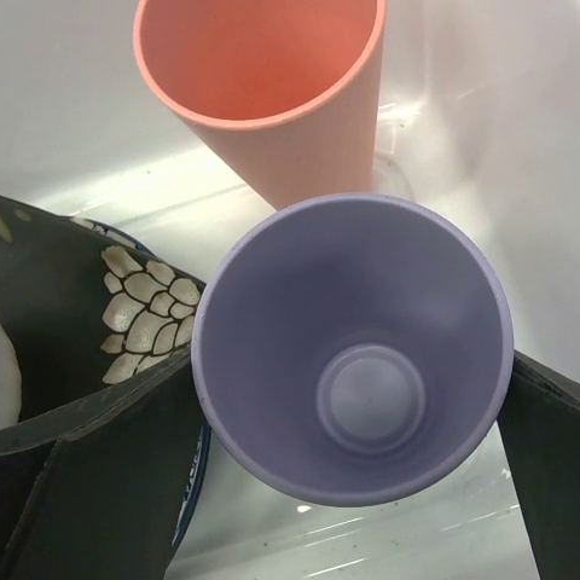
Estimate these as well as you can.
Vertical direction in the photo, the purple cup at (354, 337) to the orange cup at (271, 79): up.
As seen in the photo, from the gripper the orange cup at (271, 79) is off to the left.
